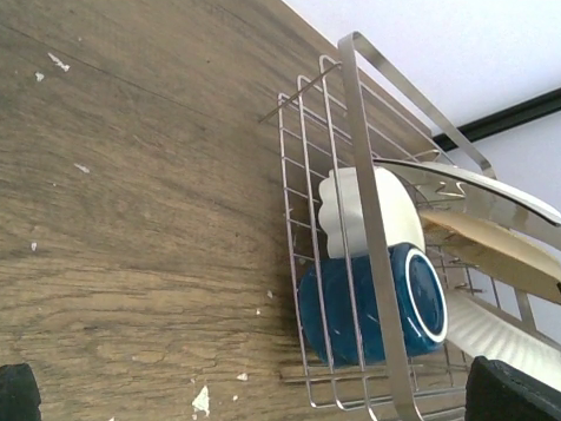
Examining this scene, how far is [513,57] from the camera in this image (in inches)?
28.70

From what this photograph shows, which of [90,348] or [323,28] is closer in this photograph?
[90,348]

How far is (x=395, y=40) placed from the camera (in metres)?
0.663

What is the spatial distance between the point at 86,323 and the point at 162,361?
0.056m

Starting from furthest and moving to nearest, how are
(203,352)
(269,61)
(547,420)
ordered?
1. (269,61)
2. (203,352)
3. (547,420)

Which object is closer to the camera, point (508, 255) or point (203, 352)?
point (203, 352)

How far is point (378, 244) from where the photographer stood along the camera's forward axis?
31.7 centimetres

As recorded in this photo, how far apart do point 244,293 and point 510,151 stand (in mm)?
705

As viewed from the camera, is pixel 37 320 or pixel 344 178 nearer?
pixel 37 320

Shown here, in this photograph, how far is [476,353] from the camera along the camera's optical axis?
0.427 metres

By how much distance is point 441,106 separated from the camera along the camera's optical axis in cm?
84.1

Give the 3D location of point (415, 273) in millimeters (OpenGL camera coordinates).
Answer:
(98, -46, -345)

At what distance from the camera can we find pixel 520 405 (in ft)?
0.254

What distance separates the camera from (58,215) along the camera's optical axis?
254 mm

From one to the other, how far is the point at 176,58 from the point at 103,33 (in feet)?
0.226

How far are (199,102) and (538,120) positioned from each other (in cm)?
71.2

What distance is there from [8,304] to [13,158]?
0.080 metres

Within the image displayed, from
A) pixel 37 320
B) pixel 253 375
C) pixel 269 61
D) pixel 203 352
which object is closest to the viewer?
pixel 37 320

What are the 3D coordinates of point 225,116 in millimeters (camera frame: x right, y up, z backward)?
(-49, 83, -408)

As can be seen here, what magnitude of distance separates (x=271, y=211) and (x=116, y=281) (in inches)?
7.05

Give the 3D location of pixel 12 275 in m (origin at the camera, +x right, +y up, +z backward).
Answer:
(-0.137, -0.033, -0.224)

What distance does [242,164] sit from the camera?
1.333ft

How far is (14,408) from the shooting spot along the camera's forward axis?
8.2 centimetres
